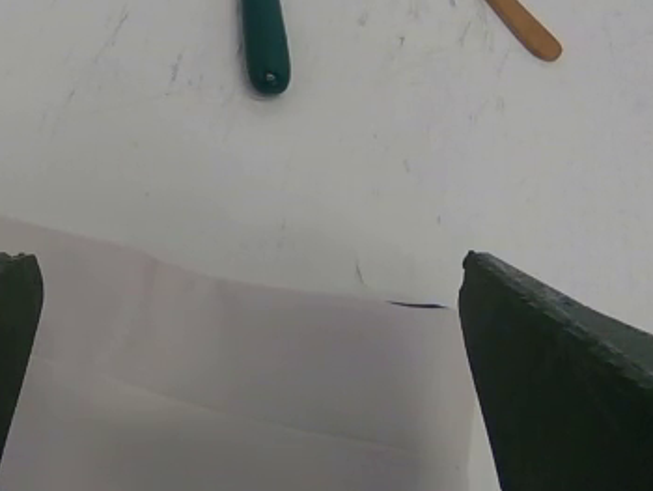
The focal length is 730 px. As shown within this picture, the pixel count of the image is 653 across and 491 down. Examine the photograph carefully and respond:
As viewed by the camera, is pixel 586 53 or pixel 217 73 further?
pixel 586 53

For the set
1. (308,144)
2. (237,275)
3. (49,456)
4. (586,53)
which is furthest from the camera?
(586,53)

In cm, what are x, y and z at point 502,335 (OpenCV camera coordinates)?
(3.0, 1.5, 13.0)

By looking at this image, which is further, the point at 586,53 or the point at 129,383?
the point at 586,53

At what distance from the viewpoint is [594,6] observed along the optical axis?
0.951ft

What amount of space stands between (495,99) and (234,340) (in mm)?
127

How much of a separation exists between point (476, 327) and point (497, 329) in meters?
0.012

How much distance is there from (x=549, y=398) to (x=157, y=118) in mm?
167

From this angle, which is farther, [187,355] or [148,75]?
[148,75]

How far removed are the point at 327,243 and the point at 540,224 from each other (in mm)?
69

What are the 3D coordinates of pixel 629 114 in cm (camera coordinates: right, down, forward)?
(10.6, -4.6, 26.7)

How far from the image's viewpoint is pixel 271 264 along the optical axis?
0.222m

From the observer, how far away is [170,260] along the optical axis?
0.712ft

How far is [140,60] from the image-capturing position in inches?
9.77

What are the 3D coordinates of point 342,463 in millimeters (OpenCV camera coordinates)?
(4, 57, 199)

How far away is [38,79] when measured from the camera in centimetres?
23.9

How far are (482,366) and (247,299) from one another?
0.091 m

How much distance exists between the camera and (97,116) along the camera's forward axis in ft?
0.772

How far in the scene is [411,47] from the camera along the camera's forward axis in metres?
0.268

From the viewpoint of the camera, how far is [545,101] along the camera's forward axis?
0.868 feet

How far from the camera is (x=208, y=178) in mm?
231

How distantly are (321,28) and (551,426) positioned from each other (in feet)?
0.625

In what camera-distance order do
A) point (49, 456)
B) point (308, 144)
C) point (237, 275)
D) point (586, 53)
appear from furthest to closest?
point (586, 53) → point (308, 144) → point (237, 275) → point (49, 456)
